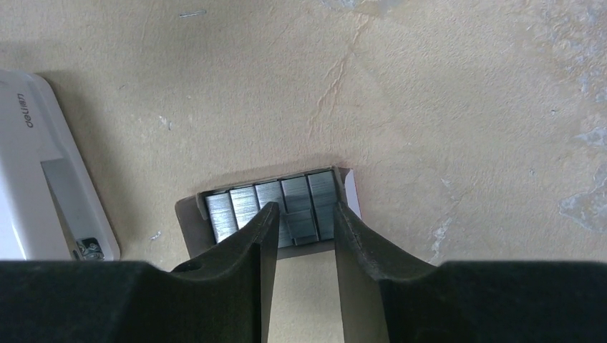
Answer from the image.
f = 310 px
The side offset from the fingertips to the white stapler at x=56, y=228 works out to 104 millimetres left.
